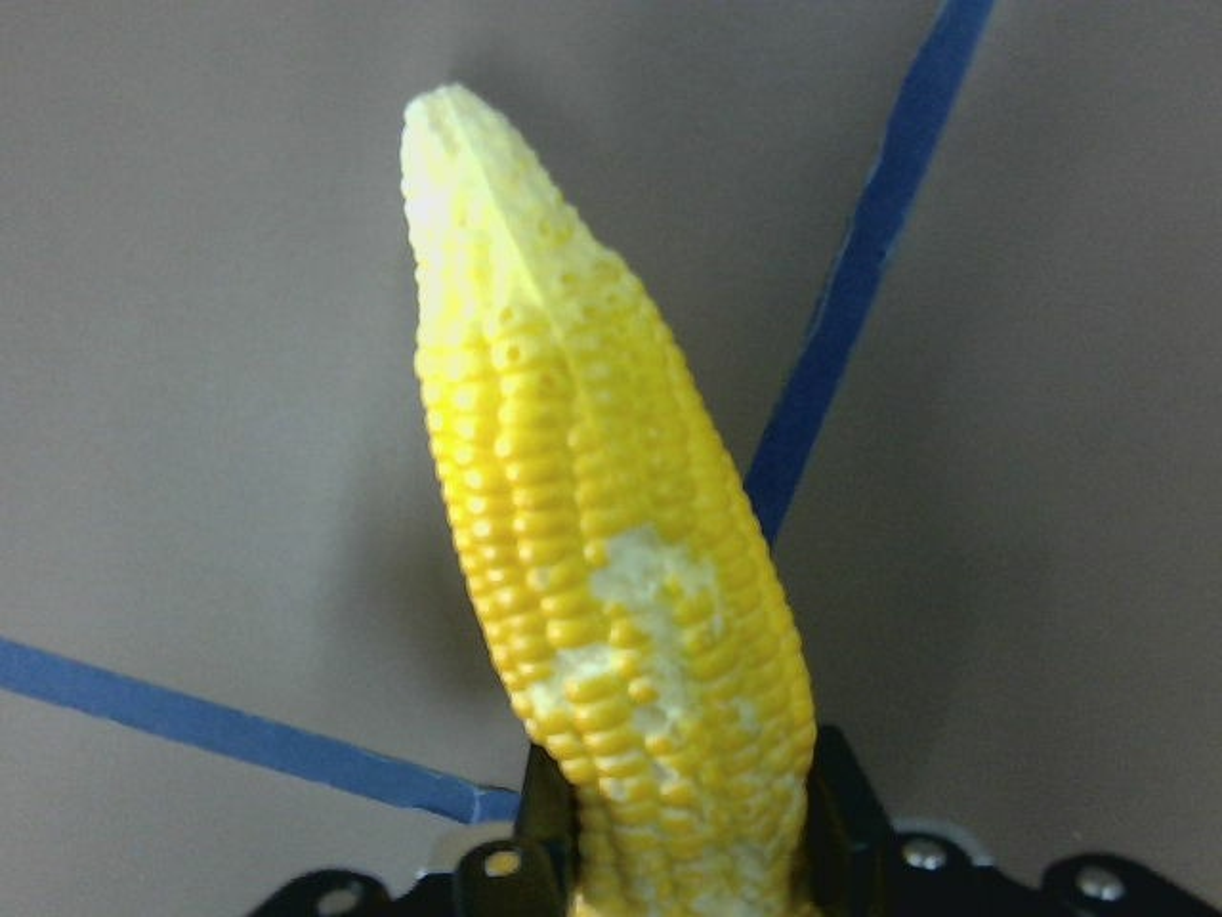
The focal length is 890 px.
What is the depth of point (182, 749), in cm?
17.6
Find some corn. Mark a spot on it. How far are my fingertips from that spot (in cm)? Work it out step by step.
Where the fingertips would meet: at (684, 779), depth ≈ 16.0 cm
Corn: at (631, 600), depth ≈ 12.2 cm
Forward = object depth - fingertip depth = 12.2 - 16.0 = -3.8 cm
Right of the fingertips ≈ -1.0 cm
Down from the fingertips ≈ -3.8 cm
Distance = sqrt(forward^2 + right^2 + down^2) = sqrt((-3.8)^2 + (-1.0)^2 + (-3.8)^2) = 5.5 cm
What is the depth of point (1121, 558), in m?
0.181
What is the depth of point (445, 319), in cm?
12.3
